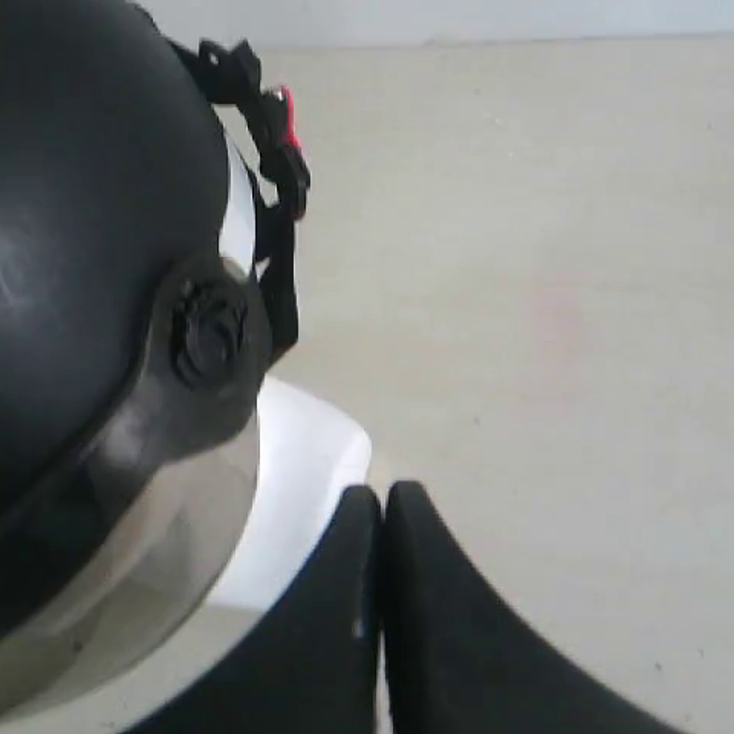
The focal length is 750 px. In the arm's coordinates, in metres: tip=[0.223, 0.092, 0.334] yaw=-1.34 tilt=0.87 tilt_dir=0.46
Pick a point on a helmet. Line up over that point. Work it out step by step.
Helmet: pixel (34, 228)
Where the gripper would land: (528, 680)
Error right in the picture ~ -0.087 m
Error up in the picture ~ 0.077 m
Picture right, in the arm's axes = (cos(yaw), sin(yaw)) = (cos(-1.34), sin(-1.34)) = (0.229, -0.973)
Picture up, in the arm's axes = (-sin(yaw), cos(yaw)) = (0.973, 0.229)
Move = error right * picture right + error up * picture up = -0.087 * (0.229, -0.973) + 0.077 * (0.973, 0.229) = (0.055, 0.102) m
Goal = tip + move = (0.223, 0.092) + (0.055, 0.102) = (0.278, 0.194) m
Length of the move = sqrt(0.055**2 + 0.102**2) = 0.116 m
Lined up before moving (within 0.02 m)? 0.116 >= 0.02, so no
